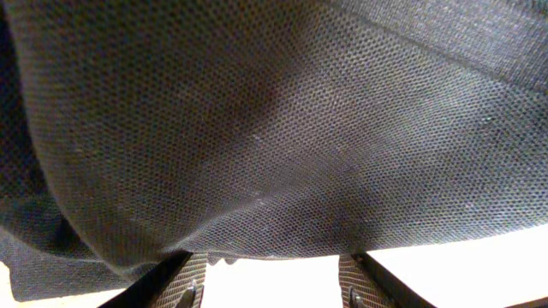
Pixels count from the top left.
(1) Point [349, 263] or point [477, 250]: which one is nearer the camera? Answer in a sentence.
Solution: Point [349, 263] is the nearer one.
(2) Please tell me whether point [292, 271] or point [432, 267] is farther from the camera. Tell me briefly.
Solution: Probably point [432, 267].
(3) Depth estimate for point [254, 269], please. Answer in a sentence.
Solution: It's roughly 164 millimeters from the lens.
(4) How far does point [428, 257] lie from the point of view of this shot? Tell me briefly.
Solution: Somewhere near 200 millimeters.
